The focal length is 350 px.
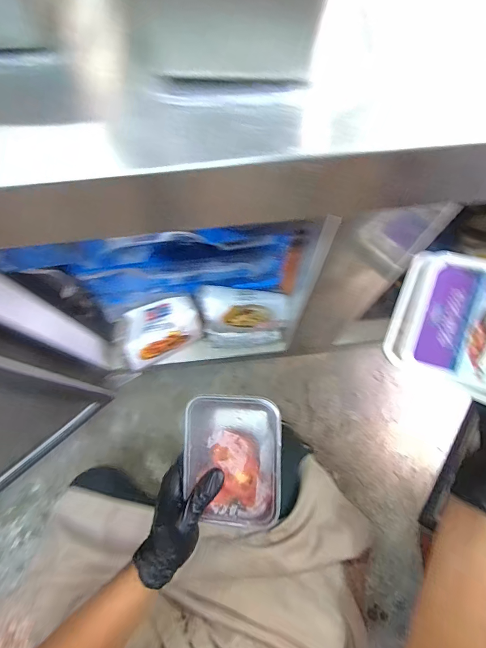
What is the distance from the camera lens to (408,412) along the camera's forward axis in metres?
0.881

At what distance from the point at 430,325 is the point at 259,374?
53.8 cm

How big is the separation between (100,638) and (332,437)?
635mm

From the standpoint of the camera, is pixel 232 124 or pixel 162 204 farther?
pixel 162 204

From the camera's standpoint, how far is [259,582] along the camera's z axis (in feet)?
1.549

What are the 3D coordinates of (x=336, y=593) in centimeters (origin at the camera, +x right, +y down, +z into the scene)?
(12.7, 36.6, 47.0)

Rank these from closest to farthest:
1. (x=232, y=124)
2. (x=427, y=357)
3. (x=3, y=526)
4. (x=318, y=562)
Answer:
(x=232, y=124) → (x=427, y=357) → (x=318, y=562) → (x=3, y=526)

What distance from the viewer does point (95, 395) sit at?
741mm

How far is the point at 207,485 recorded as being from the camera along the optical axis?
36.7 centimetres

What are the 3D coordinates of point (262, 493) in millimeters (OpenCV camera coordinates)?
(21, 179, 367)

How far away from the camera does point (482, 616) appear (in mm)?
333

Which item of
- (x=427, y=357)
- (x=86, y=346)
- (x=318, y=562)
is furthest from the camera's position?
(x=86, y=346)

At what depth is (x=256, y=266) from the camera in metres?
0.586

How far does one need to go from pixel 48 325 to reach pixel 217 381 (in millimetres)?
484

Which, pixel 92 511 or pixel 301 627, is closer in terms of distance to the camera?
pixel 301 627

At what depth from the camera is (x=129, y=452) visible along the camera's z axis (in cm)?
89.8

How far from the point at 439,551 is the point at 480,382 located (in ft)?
0.640

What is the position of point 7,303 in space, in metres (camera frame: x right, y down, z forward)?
(-0.305, -0.027, 0.449)

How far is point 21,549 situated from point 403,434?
972mm

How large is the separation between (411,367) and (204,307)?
588mm

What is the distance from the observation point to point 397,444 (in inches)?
34.53

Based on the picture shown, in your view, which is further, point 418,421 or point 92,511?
point 418,421

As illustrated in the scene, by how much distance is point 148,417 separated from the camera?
0.917 metres
